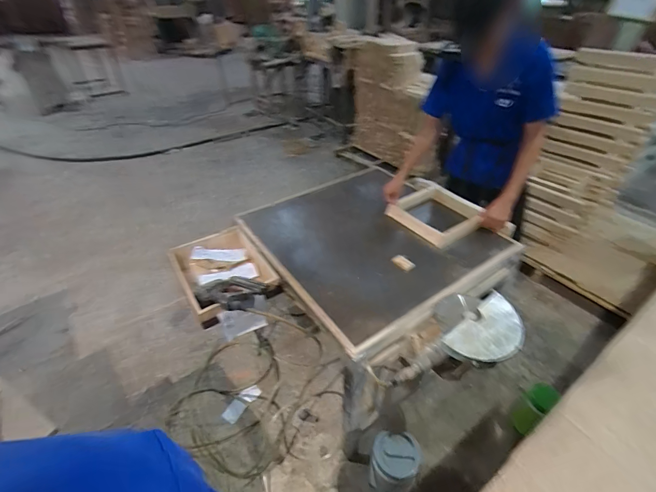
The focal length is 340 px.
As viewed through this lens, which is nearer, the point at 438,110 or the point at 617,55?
the point at 438,110

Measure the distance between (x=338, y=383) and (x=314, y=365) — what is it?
14.1cm

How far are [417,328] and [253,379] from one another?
0.92 meters

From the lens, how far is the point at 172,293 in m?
2.14

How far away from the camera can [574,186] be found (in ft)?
6.17

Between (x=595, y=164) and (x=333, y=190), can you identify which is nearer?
(x=333, y=190)

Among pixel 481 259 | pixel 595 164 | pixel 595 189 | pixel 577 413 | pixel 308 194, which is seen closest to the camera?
pixel 577 413

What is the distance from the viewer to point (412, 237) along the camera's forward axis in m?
1.31

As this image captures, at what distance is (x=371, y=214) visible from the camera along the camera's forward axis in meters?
1.47

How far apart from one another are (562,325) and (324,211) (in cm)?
141.0

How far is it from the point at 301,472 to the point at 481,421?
0.77m

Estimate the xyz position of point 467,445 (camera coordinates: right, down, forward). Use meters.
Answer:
(0.563, 0.803, 1.353)

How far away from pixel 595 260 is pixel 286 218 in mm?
1967

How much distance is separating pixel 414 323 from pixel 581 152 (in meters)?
1.94

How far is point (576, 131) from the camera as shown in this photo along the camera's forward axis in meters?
2.16

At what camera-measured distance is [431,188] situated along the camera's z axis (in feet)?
4.88

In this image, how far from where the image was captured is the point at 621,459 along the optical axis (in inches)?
18.10

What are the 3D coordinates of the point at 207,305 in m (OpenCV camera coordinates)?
(-0.413, 0.203, 1.147)

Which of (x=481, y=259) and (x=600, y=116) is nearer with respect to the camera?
(x=481, y=259)

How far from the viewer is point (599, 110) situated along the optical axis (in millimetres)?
2068

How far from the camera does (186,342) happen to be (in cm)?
184.0

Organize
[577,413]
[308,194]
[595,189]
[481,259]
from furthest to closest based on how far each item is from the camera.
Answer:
[595,189] → [308,194] → [481,259] → [577,413]

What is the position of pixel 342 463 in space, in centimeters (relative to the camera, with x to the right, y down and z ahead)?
(5.8, 85.2, 131.3)
